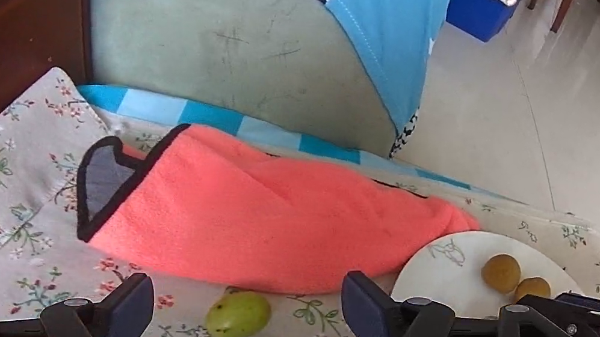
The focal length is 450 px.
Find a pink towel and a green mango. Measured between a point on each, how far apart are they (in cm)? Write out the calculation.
Pink towel: pixel (213, 209), depth: about 28.7 cm
Green mango: pixel (237, 315), depth: about 24.0 cm
Difference in the image plane: about 5.8 cm
Depth difference = 28.7 - 24.0 = 4.7 cm
Distance = sqrt(difference in the image plane^2 + depth difference^2) = sqrt(5.8^2 + 4.7^2) = 7.5 cm
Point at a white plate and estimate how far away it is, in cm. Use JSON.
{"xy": [445, 268], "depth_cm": 29.5}
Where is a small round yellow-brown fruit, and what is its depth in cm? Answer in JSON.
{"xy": [501, 271], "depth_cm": 28.3}
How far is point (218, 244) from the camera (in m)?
0.275
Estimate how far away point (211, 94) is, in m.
0.425
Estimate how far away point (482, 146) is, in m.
1.004
